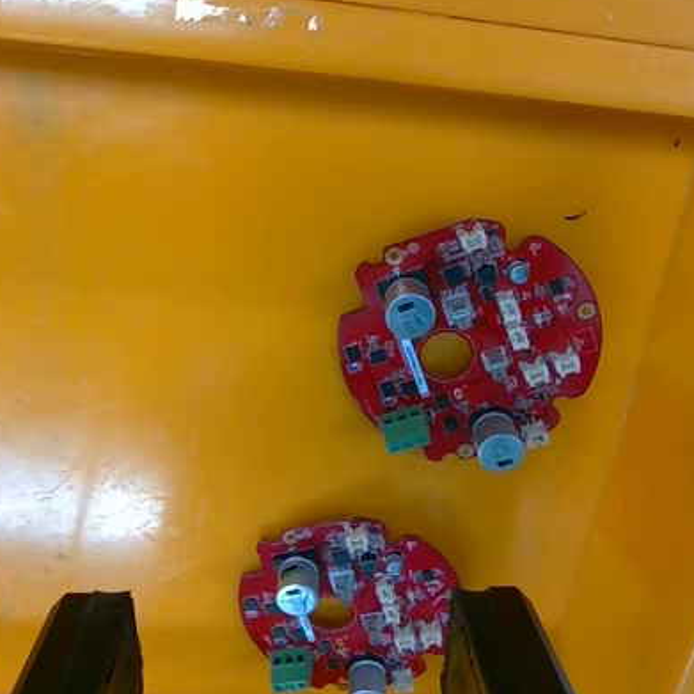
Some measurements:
Please work out how wide the circuit board seen at 531,325 is. Give it in inches. Digits only. -> 3.5
